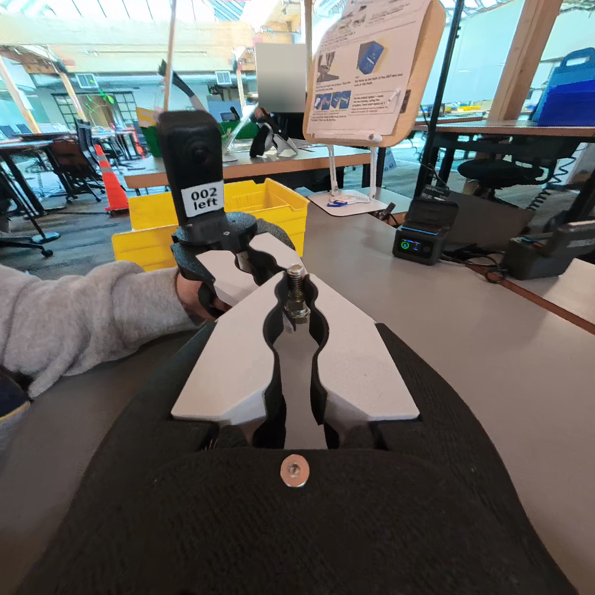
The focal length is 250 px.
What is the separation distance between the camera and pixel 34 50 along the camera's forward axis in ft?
15.031

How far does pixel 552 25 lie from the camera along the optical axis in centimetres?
184.6

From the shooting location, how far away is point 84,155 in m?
3.453

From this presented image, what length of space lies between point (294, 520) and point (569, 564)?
0.707ft

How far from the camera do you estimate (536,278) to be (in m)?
0.366

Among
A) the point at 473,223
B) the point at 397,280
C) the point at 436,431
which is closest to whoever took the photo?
the point at 436,431

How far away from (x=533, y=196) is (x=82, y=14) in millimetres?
7670

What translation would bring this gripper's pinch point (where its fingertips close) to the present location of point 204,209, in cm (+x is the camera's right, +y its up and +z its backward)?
(-8.8, 7.0, -8.5)

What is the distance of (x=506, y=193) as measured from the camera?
2.875 metres

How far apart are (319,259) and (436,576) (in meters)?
0.432

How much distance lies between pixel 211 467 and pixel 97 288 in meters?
0.288

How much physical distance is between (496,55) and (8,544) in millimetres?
5267

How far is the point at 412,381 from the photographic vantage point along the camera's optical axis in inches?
2.87

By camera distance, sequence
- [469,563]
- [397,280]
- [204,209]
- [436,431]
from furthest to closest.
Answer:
[397,280] > [204,209] > [436,431] > [469,563]

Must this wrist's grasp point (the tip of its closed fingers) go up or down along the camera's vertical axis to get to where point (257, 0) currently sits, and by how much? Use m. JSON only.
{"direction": "up", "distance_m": 5.807}

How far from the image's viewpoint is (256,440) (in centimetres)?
20.5

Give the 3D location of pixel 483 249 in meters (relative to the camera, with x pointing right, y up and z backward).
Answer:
(0.340, 0.087, -0.455)

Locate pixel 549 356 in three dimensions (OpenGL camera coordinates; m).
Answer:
(0.260, -0.061, -0.258)

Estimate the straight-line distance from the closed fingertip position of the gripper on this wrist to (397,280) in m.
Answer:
0.282

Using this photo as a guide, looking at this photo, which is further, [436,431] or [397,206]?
[397,206]

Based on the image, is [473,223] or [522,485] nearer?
[522,485]

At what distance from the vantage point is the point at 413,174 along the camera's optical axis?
4085 millimetres

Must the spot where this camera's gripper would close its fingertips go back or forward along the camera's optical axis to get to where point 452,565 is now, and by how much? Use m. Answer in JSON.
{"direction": "back", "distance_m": 0.114}

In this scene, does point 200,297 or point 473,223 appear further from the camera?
point 473,223

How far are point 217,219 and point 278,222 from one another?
0.174 m

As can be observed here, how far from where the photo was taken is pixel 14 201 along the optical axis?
215.8 cm

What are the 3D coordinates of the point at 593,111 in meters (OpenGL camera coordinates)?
(1.345, 0.845, -1.133)
